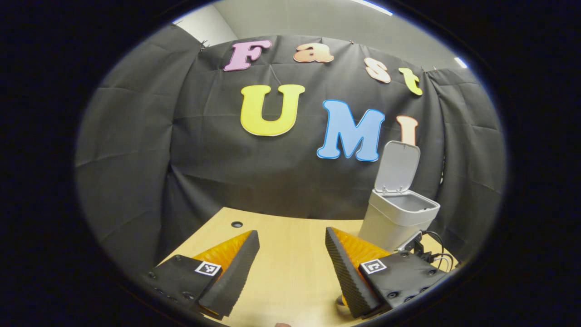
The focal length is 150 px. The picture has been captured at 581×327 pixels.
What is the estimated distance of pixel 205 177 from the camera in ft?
2.486

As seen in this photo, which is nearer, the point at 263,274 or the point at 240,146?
the point at 263,274

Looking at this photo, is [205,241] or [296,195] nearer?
[205,241]

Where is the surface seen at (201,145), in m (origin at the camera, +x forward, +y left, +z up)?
(0.711, 0.521, 0.142)

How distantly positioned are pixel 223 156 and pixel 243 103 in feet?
1.122

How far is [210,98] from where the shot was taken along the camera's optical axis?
0.651 m

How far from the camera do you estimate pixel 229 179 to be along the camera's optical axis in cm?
75.6

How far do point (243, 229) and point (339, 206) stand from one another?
537 mm

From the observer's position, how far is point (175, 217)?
30.76 inches

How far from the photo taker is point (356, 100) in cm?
65.6

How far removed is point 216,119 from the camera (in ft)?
2.222

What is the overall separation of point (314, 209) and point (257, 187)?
13.85 inches

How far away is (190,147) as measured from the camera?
0.718m

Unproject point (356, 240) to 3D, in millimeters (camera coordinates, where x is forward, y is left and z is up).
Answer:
(103, -56, -72)

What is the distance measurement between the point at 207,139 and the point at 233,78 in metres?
0.419

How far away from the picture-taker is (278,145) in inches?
27.70
